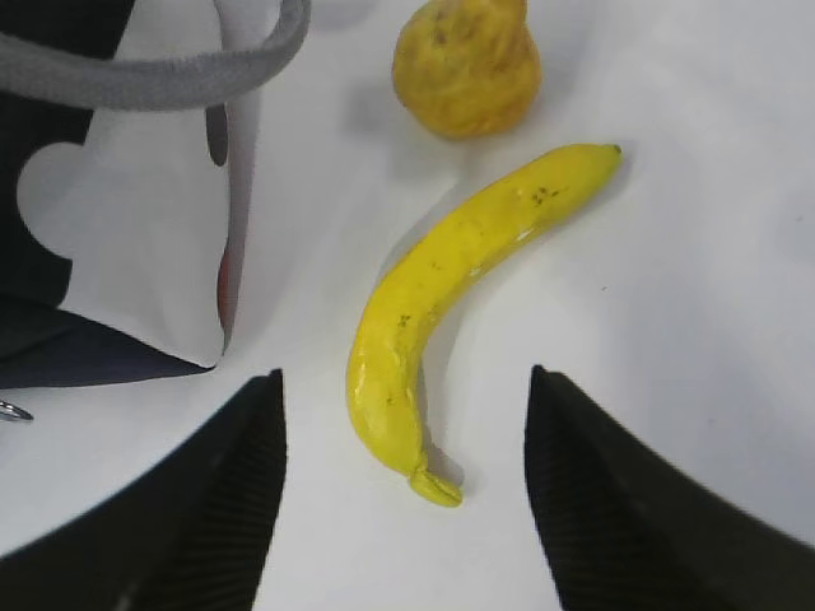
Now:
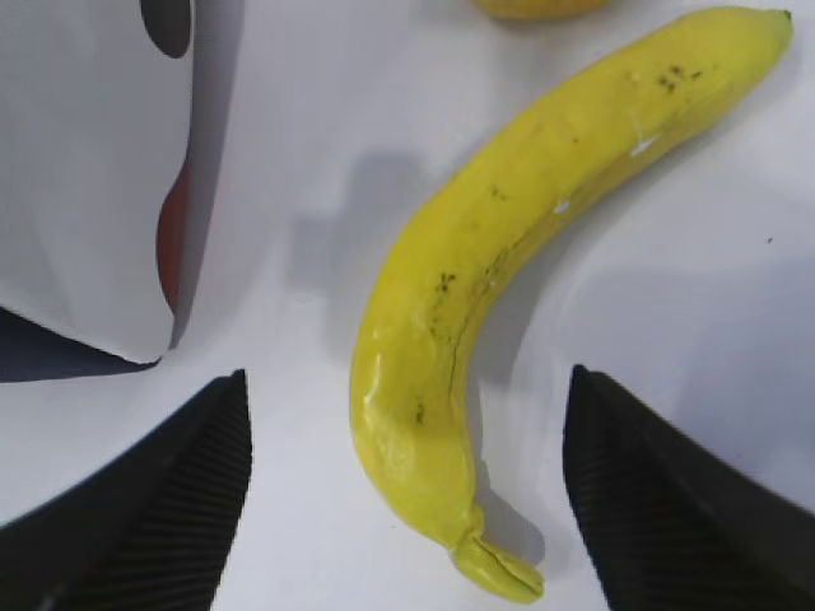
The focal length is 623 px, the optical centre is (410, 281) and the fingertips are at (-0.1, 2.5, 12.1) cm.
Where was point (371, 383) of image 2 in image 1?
[359, 381]
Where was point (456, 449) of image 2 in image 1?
[411, 419]
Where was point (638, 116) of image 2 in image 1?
[520, 218]
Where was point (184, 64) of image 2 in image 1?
[224, 168]
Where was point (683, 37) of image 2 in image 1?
[548, 167]
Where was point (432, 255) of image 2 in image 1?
[395, 304]
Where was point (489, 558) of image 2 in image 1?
[430, 482]
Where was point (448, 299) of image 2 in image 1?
[406, 330]
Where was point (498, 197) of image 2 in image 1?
[435, 268]
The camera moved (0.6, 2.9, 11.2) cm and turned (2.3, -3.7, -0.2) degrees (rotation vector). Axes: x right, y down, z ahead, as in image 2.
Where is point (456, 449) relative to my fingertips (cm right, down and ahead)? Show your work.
Match in image 1: (411, 419)
Lens distortion: small
Without the rotation = (411, 419) rotated by (-2.3, 3.7, 0.2) degrees = (451, 446)
Disparity in x = 451 − 456 = -5 px, too small to triangulate
Depth by eye ≈ 16.4 cm
Right of the camera = (x − centre x) × depth ÷ focal length = (456 − 410) × 16.4 ÷ 623 = 1.2 cm
Down from the camera = (y − centre y) × depth ÷ focal length = (449 − 281) × 16.4 ÷ 623 = 4.4 cm
From the fingertips = (right, down, depth) − fingertips = (1.2, 4.4, 16.4) − (-0.1, 2.5, 12.1) = (1.3, 1.9, 4.3) cm
If I closed now, would that point be between the fingertips? no
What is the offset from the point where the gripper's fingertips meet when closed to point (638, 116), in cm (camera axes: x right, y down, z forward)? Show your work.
Match in image 1: (520, 218)
Lens distortion: small
Without the rotation = (520, 218) rotated by (-2.3, 3.7, 0.2) degrees = (562, 243)
Disparity in y = 243 − 116 = 127 px
Pixels from centre = 243 − 281 = -38 px
Depth = (focal length × move down − pixels from centre × move ahead) ÷ disparity = (623 × 2.9 − (-38) × 11.2) ÷ 127 = (1806.7 − (-425.6)) ÷ 127 = 2232.3 ÷ 127 = 17.6 cm
Right of the camera = (x − centre x) × depth ÷ focal length = (638 − 410) × 17.6 ÷ 623 = 6.4 cm
Down from the camera = (y − centre y) × depth ÷ focal length = (116 − 281) × 17.6 ÷ 623 = -4.7 cm
From the fingertips = (right, down, depth) − fingertips = (6.4, -4.7, 17.6) − (-0.1, 2.5, 12.1) = (6.5, -7.2, 5.5) cm
If I closed now, would that point be between the fingertips? no
